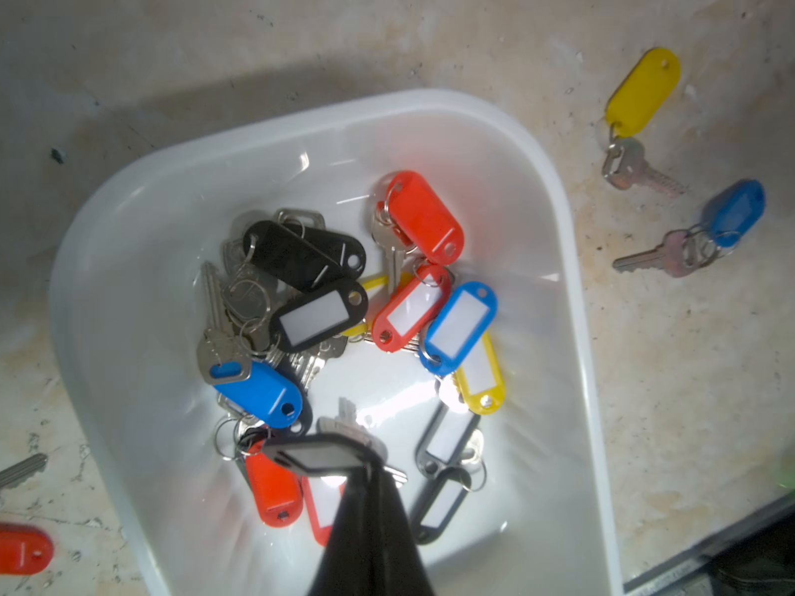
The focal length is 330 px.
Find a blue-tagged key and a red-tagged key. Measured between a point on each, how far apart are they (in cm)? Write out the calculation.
Blue-tagged key: at (734, 212), depth ≈ 19.4 cm
Red-tagged key: at (419, 212), depth ≈ 15.2 cm
Difference across the image ≈ 18.9 cm
Depth difference = 19.4 - 15.2 = 4.2 cm
Distance = √(difference across the image² + depth difference²) = √(18.9² + 4.2²) = 19.4 cm
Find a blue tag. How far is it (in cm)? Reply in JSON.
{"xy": [267, 394], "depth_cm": 15.1}
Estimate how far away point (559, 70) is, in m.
0.172
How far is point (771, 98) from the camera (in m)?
0.193
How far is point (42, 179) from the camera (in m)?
0.143
